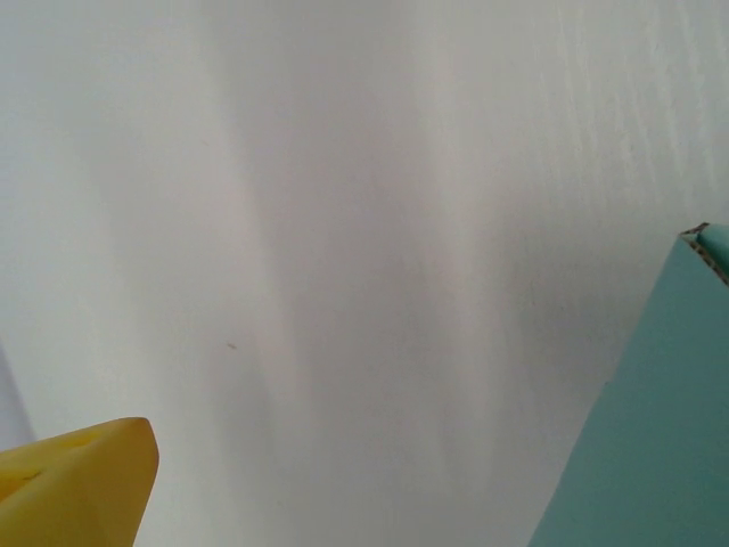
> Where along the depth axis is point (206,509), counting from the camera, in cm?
27.4 cm
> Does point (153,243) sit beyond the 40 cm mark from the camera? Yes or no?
no
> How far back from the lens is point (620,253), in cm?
13.0 cm
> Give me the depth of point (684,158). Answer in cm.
11.8 cm
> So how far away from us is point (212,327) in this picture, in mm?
232 mm
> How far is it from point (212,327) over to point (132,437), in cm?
14.9 cm
